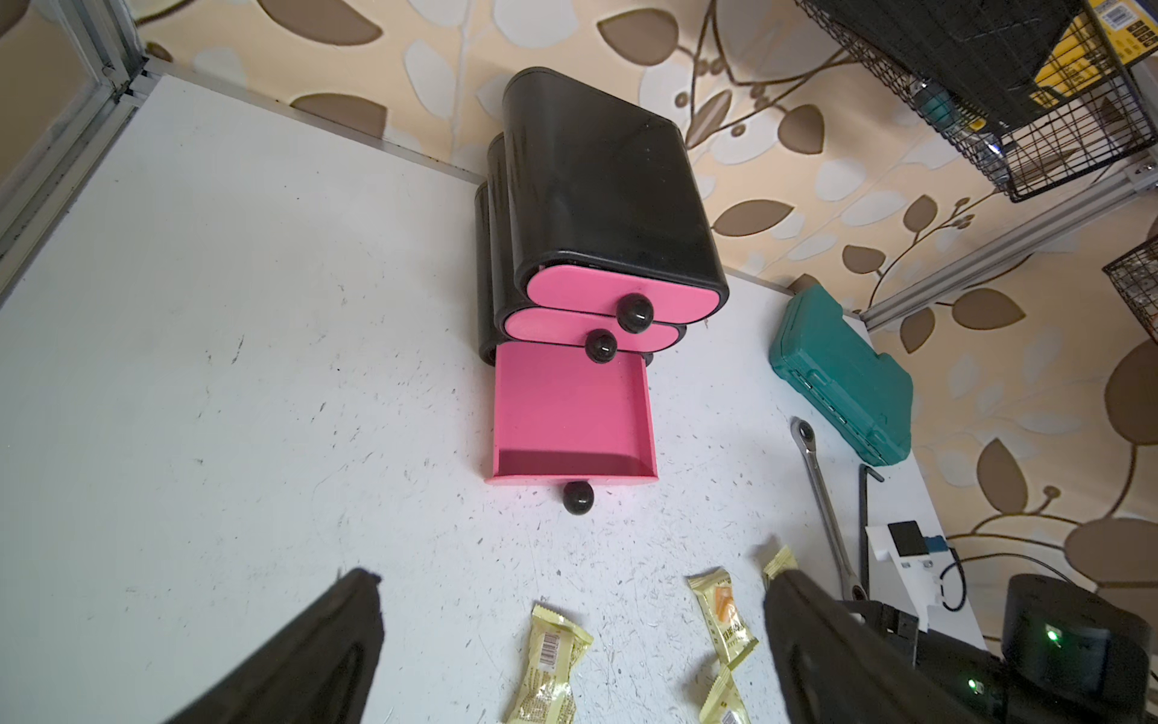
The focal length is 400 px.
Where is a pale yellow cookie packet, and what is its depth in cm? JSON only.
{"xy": [733, 639], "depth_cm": 41.3}
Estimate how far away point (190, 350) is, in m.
0.318
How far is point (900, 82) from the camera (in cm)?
30.8
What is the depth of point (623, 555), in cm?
40.3
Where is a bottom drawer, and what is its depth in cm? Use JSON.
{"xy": [573, 408], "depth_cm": 43.2}
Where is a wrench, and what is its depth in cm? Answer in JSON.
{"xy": [802, 431], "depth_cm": 58.5}
